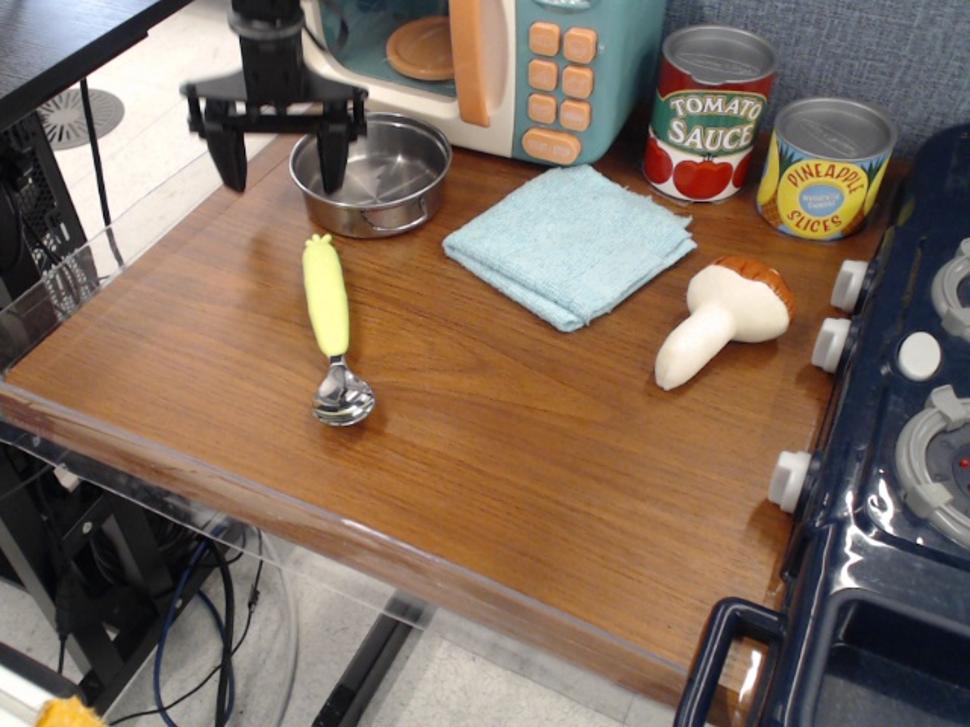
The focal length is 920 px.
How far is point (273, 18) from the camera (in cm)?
47.3
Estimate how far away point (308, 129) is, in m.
0.54
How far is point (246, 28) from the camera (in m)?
0.48
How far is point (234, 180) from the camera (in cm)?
55.0
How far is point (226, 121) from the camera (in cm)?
52.6
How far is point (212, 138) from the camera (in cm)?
52.4
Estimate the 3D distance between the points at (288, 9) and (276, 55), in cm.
2.7
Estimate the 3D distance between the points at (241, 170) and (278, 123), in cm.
4.6
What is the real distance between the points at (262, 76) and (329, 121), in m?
0.05
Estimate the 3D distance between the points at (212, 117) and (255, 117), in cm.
2.4
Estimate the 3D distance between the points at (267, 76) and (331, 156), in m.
0.06
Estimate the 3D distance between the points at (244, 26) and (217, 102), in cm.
6.2
